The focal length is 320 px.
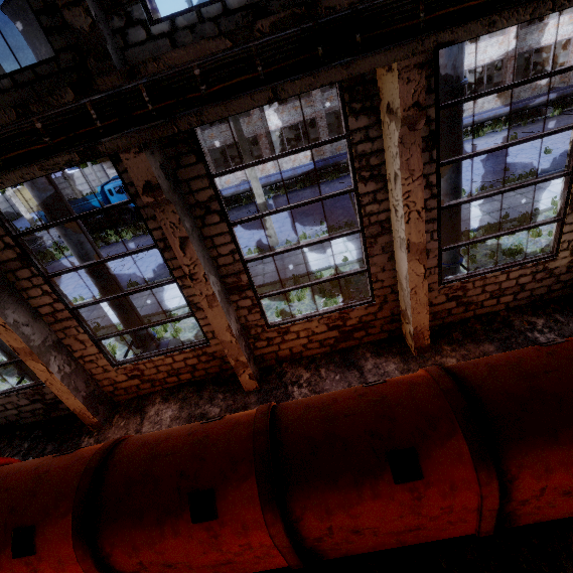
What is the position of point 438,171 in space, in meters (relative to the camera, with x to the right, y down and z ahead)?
(3.13, -2.39, 6.66)

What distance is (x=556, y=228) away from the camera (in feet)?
25.3

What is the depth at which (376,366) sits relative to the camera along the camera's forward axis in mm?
8418

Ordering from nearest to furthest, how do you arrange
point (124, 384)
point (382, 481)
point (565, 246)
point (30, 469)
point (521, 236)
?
point (382, 481) < point (30, 469) < point (565, 246) < point (124, 384) < point (521, 236)

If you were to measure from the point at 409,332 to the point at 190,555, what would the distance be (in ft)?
20.8

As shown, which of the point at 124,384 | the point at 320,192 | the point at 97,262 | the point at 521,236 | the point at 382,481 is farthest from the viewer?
the point at 320,192

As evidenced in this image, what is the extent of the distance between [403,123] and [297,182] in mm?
19833

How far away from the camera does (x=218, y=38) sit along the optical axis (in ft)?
14.4

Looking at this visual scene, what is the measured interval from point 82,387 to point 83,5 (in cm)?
833

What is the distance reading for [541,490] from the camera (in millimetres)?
4596

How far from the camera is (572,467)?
443 cm

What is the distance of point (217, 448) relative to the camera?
5221 millimetres

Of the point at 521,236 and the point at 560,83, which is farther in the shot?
the point at 560,83

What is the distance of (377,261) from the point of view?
7690 mm

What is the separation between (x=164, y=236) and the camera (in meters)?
6.97

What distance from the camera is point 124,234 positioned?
24610mm

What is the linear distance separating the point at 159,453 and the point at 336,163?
72.1 ft

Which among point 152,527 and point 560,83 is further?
point 560,83

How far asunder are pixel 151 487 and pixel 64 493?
156 cm

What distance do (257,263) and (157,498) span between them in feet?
38.1

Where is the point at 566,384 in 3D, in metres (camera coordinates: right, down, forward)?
(3.94, 1.37, 4.67)

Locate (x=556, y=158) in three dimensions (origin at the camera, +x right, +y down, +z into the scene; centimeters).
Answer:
(1373, -655, 1654)

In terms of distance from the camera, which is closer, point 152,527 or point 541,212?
point 152,527
